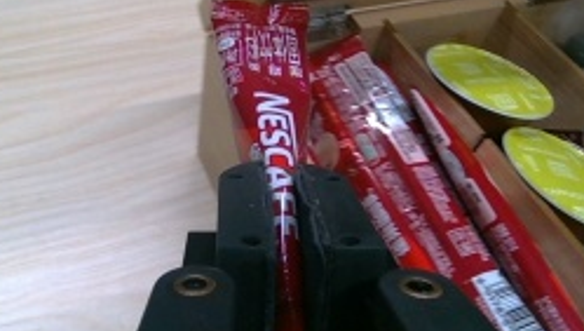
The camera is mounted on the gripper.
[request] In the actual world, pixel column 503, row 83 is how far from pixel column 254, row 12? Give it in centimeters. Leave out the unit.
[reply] 13.1
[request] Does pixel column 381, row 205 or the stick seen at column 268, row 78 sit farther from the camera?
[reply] pixel column 381, row 205
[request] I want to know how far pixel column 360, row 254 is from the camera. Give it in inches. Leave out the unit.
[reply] 3.0
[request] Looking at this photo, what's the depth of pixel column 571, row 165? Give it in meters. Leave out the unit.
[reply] 0.200
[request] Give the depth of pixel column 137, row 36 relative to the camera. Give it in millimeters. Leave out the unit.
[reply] 309
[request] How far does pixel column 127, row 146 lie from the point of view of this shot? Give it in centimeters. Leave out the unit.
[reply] 25.4
